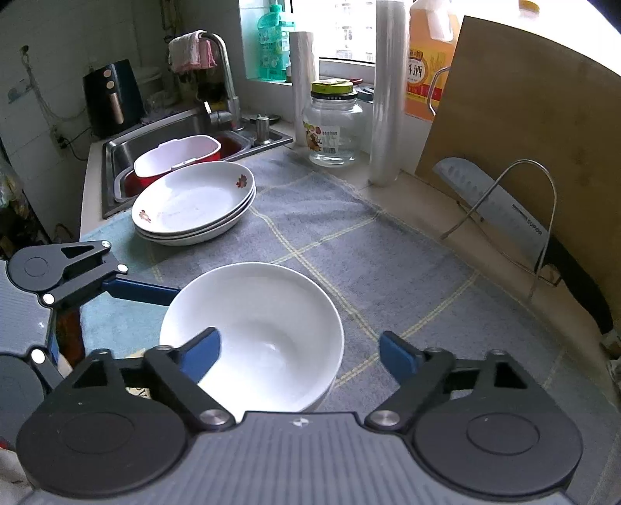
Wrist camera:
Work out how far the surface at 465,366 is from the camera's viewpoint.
About 8.1 cm from the camera.
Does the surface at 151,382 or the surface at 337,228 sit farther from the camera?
I'd go with the surface at 337,228.
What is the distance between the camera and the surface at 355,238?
Roughly 35.4 cm.
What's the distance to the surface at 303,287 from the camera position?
The depth is 17.3 cm.
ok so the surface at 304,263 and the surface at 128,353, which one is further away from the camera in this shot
The surface at 304,263 is the more distant one.
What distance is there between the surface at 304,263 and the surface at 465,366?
It comes to 25.5 cm.
